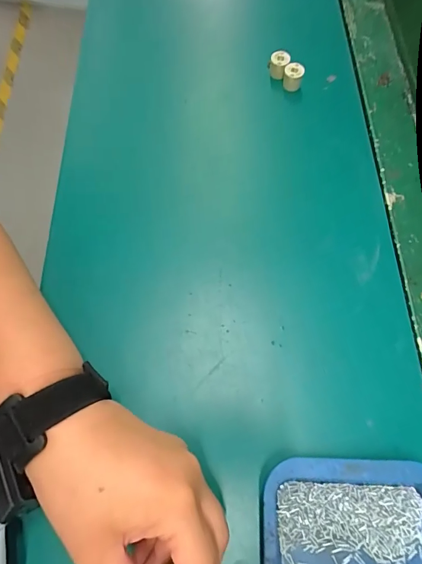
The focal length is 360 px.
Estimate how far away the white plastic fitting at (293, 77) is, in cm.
37.8
